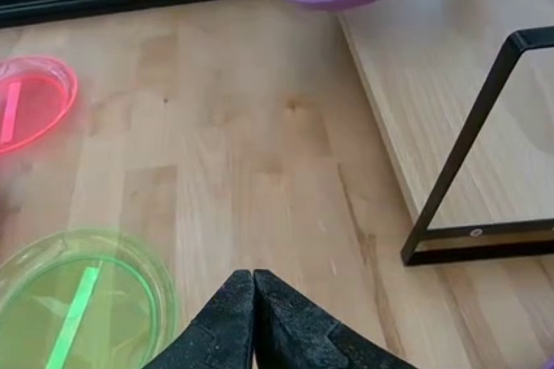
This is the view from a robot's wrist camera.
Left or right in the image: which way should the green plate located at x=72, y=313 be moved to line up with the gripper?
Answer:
right
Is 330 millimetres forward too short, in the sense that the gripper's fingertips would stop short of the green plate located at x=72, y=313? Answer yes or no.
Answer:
no
